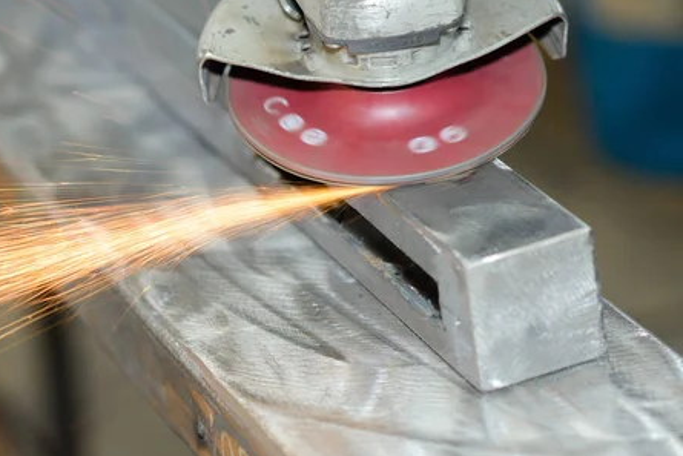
Estimate how far from the lens the metal block near column 484, row 275 is. Give it in m. Leave out the unit.
0.715

dist the red grinding disc near column 392, row 123 to the metal block near column 484, row 275? Give it in m. Leave out the unit.
0.086

For this image, is the camera closer to pixel column 20, row 128 or not, when compared with pixel column 507, row 125?
no

Is the red grinding disc near column 392, row 123 less than 1 metre away from where the picture was taken?
yes

Taking depth into account, what's the distance between pixel column 507, row 125 and pixel column 381, row 278? Give it in m. Leave out the unit.
0.078

